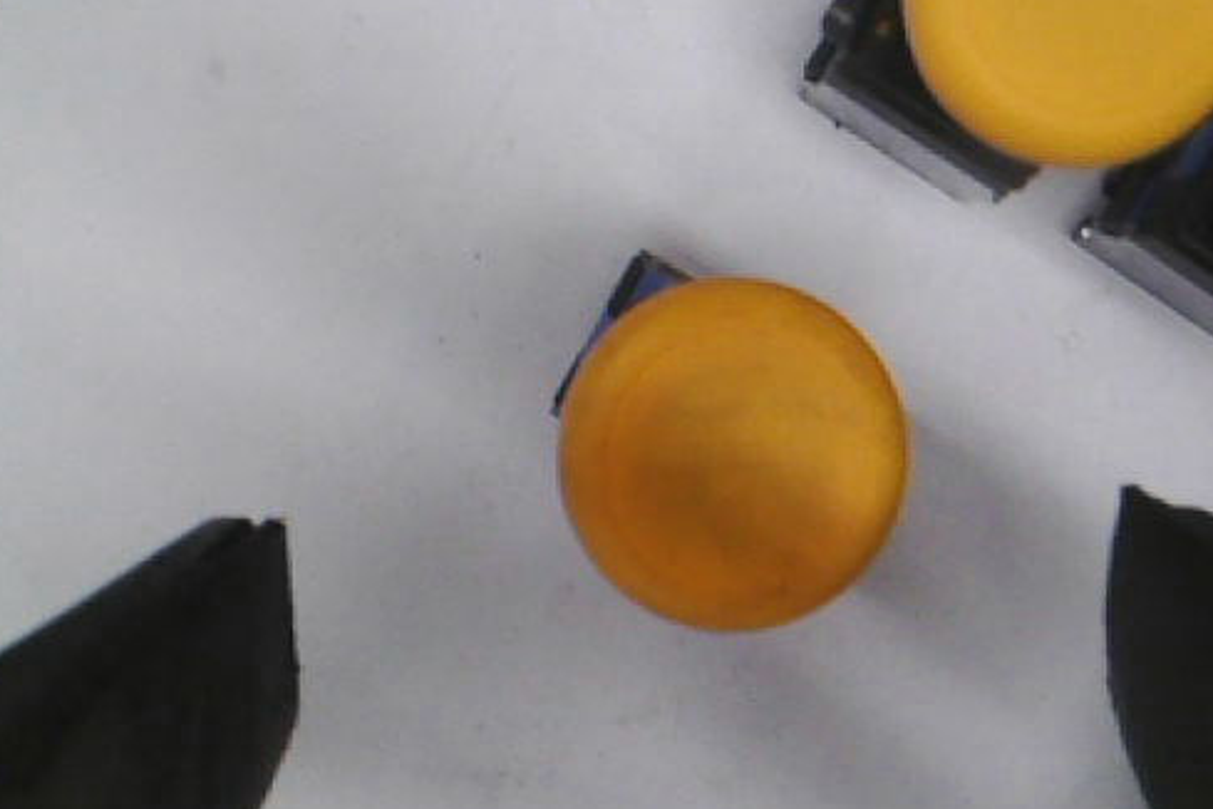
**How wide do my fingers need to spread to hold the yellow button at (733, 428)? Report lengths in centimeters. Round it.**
4 centimeters

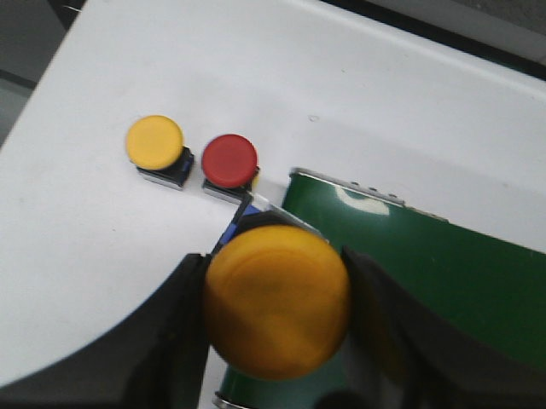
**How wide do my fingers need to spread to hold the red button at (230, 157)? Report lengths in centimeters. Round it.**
4 centimeters

